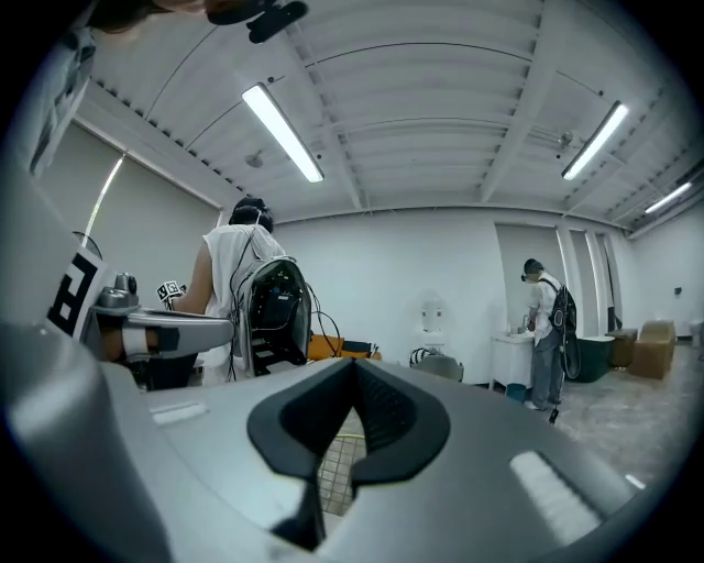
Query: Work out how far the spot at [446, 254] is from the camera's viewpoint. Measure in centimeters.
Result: 219.6
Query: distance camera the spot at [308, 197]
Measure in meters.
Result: 2.612
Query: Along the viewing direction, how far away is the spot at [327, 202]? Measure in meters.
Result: 2.738
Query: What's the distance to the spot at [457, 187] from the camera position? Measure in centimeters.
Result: 205.0
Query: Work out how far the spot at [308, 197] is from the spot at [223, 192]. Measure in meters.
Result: 1.394
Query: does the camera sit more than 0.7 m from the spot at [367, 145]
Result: yes
